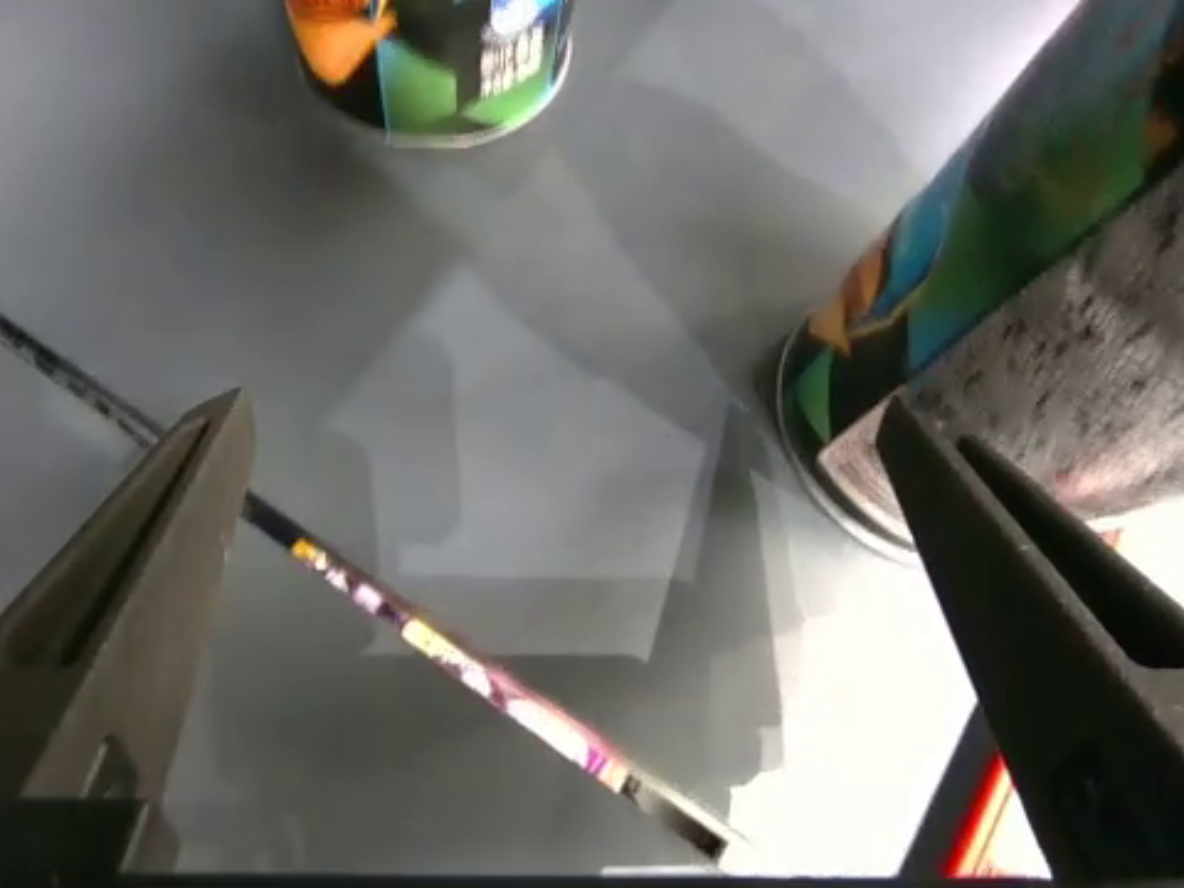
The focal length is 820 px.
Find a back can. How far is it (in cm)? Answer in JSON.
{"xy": [440, 50], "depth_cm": 16.6}
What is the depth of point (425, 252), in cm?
18.4
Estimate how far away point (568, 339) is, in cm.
17.8
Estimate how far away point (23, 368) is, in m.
0.172
